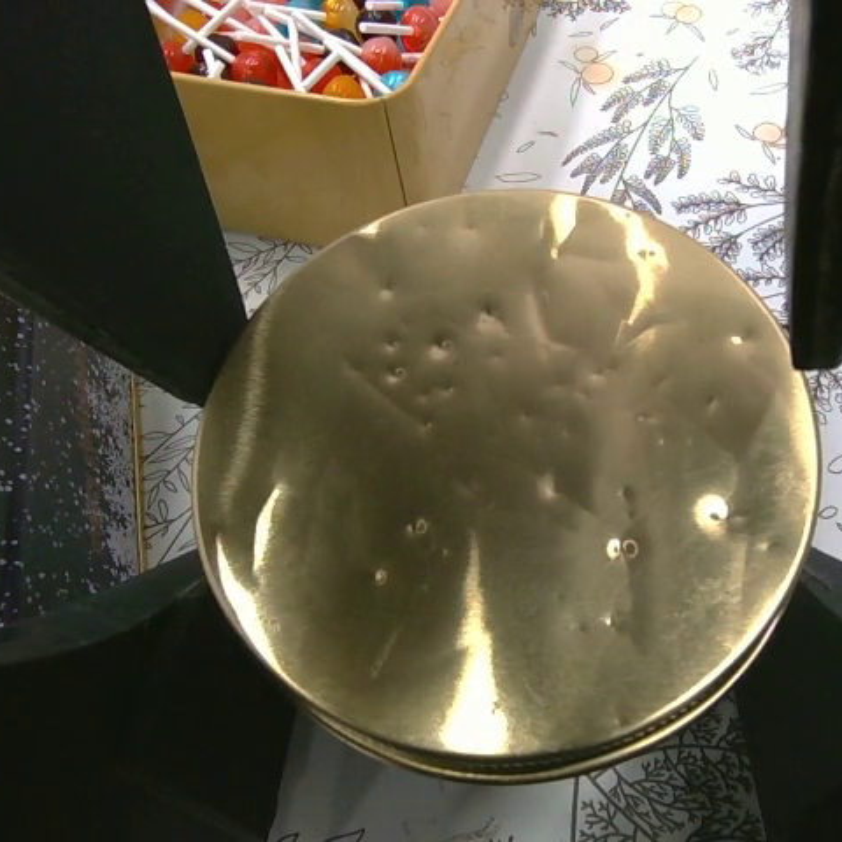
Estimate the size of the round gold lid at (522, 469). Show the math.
True size ~ 7.9 cm
Edge pixels: (289, 685), (733, 275)
Size in the image = sqrt((733 - 289)**2 + (685 - 275)**2) = 604 px
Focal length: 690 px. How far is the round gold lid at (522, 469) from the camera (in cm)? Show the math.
Depth = focal length * true size / size in the image = 690 * 7.9 / 604 = 9.0 cm
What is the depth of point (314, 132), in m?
0.156
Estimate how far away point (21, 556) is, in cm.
10.6
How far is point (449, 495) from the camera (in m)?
0.086
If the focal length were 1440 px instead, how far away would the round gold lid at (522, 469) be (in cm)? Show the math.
Depth = focal length * true size / size in the image = 1440 * 7.9 / 604 = 18.8 cm
